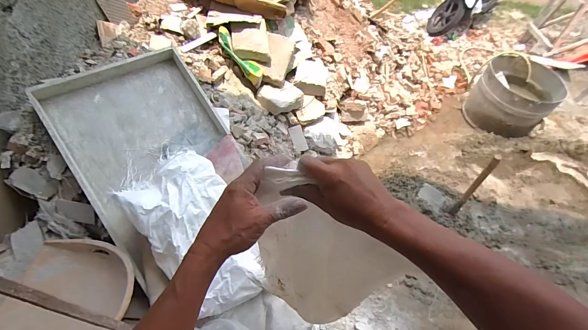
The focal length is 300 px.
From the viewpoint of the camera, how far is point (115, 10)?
155.5cm

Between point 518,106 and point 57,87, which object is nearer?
point 57,87

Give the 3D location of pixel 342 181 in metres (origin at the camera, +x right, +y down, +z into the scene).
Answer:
(0.057, 0.019, 0.352)

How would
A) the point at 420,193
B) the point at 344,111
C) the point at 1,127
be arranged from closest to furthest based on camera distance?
the point at 1,127 → the point at 420,193 → the point at 344,111

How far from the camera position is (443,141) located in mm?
2351

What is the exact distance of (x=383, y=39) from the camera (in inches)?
100.80

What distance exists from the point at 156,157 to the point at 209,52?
77.2 centimetres

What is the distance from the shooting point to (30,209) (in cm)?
128.0

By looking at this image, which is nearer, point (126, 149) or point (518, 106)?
point (126, 149)

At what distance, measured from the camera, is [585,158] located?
6.773 feet

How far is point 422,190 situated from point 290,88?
1022 millimetres

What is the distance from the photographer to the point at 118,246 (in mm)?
1151

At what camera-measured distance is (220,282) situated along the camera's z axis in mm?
1082

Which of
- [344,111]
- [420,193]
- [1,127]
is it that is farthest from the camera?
[344,111]

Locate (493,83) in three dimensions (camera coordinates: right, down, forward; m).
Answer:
(1.491, -0.614, 2.254)

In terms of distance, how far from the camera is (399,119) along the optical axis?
7.816 ft

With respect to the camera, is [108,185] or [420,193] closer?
[108,185]

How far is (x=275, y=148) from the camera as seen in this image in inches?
66.77

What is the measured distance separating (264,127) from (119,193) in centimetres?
86.1

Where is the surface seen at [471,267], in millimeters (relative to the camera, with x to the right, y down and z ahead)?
(182, 106, 309)

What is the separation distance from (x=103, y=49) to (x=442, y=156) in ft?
7.383

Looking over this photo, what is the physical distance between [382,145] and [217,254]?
6.692ft

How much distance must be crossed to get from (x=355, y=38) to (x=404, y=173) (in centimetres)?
113.5
